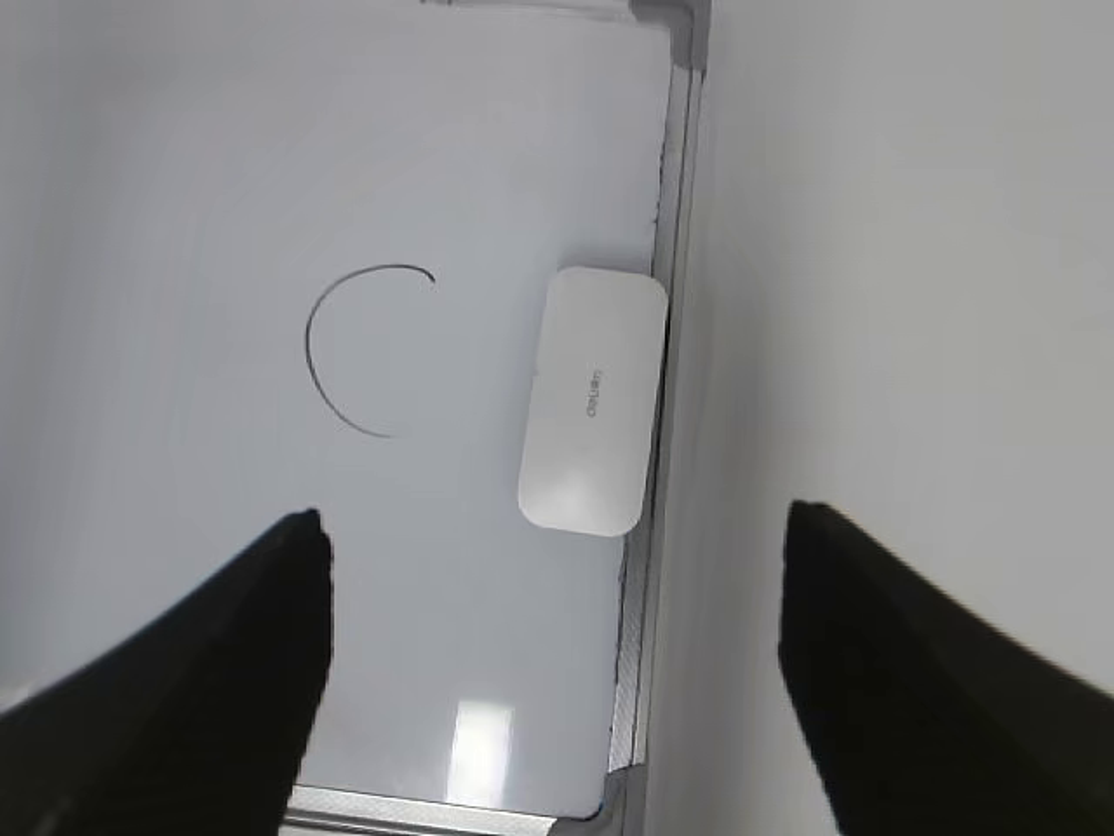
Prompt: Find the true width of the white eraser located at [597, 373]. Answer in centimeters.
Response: 6.1 cm

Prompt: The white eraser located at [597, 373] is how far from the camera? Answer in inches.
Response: 16.7 in

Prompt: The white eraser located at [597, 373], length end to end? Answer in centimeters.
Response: 13.1 cm

